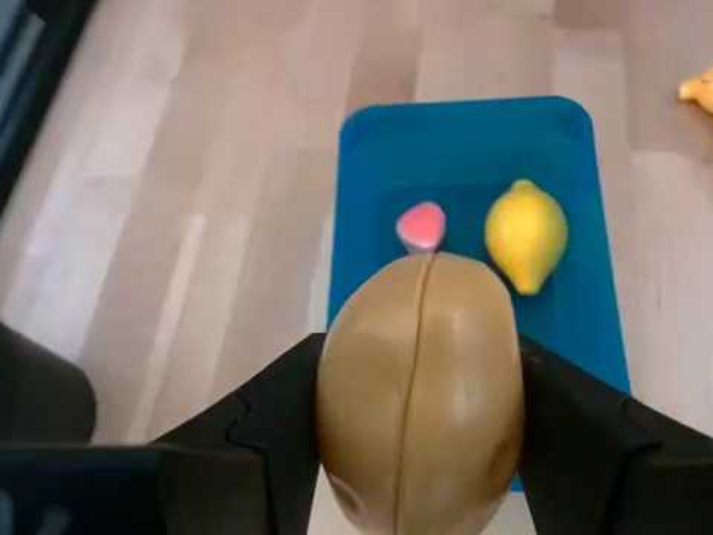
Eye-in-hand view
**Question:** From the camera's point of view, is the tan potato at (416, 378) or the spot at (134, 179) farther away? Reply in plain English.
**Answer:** Of the spot at (134, 179) and the tan potato at (416, 378), the camera is farther from the spot at (134, 179).

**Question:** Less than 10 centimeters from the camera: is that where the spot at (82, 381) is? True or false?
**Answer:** false

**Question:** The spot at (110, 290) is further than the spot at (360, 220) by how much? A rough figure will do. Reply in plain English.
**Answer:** The depth offset of the spot at (110, 290) relative to the spot at (360, 220) is 6 centimeters.

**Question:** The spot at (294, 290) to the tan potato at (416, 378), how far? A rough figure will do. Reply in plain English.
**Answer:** A string stretched from the spot at (294, 290) to the tan potato at (416, 378) would measure 23 centimeters.

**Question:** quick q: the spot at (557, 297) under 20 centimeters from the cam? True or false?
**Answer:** false

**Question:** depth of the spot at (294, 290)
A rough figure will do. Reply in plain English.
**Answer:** The distance between the lens and the spot at (294, 290) is 30 centimeters.

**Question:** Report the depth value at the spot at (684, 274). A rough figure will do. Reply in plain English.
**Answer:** The spot at (684, 274) has a depth from the camera of 26 centimeters.

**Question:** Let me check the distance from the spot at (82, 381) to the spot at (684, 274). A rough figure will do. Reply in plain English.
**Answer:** The spot at (684, 274) lies at a distance from the spot at (82, 381) of about 35 centimeters.

